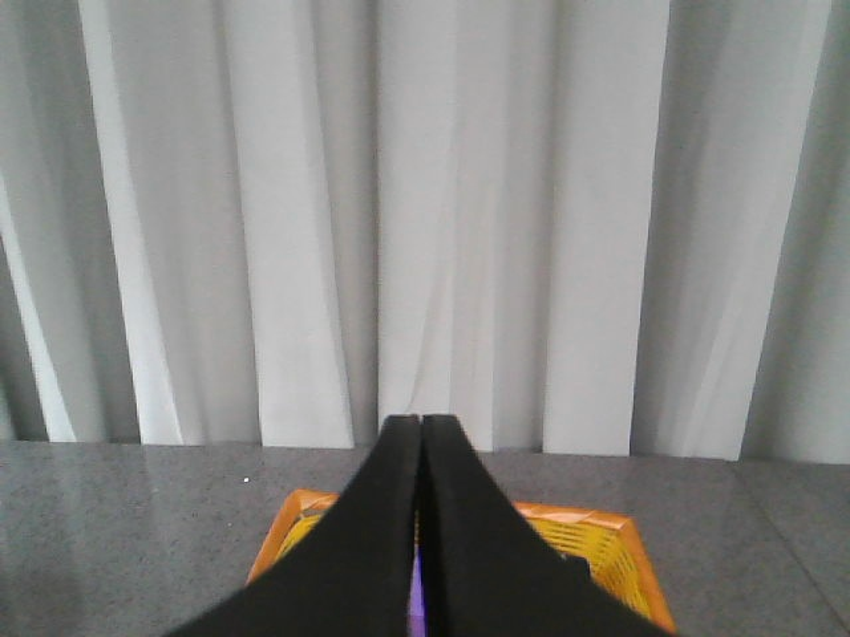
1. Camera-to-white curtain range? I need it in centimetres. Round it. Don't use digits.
Sixty-three centimetres.
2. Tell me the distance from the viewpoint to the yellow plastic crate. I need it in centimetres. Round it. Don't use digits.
Fifty-four centimetres.
